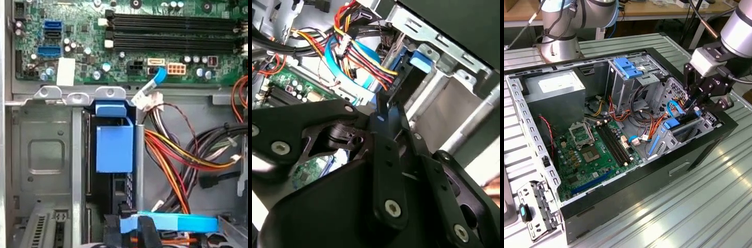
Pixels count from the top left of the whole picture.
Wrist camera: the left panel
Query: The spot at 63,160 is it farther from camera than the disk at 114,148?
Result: yes
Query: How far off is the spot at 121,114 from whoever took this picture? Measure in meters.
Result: 0.17 meters
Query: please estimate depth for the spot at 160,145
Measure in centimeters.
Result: 27 centimeters
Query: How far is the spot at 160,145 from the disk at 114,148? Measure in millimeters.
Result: 103 millimeters
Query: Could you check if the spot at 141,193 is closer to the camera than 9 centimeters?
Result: no
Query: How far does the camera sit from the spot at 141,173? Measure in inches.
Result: 8 inches
